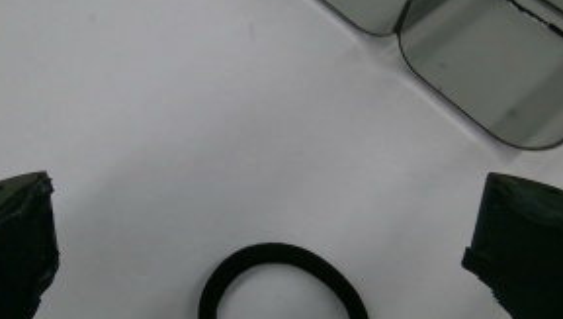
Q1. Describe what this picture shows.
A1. Two dark gripper fingers reach in from the left and right over a pale surface, with a black curved band at the bottom edge and grey, round-cornered panels at the top right.

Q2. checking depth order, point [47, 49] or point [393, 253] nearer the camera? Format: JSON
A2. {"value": "point [393, 253]"}

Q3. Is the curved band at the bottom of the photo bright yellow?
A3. No, it's black.

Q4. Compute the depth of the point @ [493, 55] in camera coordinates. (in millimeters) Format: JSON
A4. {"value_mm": 129}

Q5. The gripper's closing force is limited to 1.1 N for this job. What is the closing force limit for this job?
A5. The closing force limit is 1.1 N.

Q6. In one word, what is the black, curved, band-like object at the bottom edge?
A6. Ring

